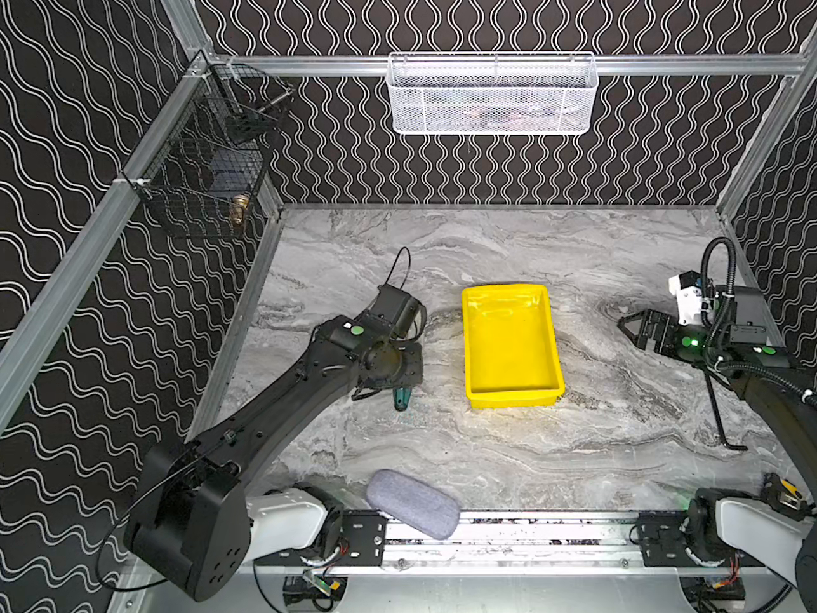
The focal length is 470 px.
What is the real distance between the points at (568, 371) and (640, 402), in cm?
14.6
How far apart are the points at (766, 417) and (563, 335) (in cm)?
46.5
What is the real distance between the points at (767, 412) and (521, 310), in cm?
54.5
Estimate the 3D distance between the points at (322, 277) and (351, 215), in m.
0.193
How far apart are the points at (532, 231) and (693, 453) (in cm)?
58.7
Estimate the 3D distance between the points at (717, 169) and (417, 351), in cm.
89.1
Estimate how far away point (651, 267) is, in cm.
111.5
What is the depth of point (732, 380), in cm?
62.7
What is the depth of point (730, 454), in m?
0.847
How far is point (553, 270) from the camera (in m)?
1.108
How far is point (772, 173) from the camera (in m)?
1.082
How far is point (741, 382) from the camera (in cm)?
60.4
